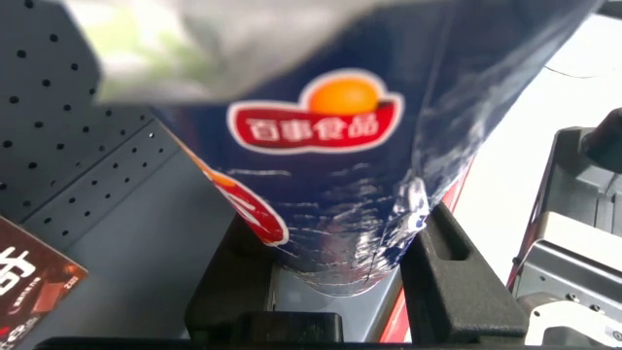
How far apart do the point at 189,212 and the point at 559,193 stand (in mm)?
504

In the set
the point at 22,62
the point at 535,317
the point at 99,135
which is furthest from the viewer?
the point at 535,317

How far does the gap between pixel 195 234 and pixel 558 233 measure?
45.5 cm

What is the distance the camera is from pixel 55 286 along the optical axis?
27.3cm

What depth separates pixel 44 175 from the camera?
0.274m

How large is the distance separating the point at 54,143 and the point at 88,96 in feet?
0.160

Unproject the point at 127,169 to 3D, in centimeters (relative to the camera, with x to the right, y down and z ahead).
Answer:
(-19.6, -1.0, 34.1)

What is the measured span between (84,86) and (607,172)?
0.641 meters

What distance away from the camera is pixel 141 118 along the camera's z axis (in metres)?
0.334

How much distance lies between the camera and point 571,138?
50.1cm

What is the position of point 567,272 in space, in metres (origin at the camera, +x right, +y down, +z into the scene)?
(0.329, 0.121, 0.411)

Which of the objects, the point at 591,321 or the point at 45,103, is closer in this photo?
the point at 45,103

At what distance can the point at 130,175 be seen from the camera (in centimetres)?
34.7

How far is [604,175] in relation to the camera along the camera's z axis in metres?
0.453

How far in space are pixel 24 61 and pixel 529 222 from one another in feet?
1.988

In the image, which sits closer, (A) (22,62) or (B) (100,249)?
(A) (22,62)

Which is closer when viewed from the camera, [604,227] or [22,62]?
[22,62]

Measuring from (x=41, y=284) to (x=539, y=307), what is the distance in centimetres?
53.4

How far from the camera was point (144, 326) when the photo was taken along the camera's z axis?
269 mm

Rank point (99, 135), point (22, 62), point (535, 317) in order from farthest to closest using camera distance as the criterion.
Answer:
1. point (535, 317)
2. point (99, 135)
3. point (22, 62)

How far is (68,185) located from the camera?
295mm

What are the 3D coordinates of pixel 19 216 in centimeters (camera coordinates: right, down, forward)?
(-24.7, 3.2, 27.0)

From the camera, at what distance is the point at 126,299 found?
0.283 m
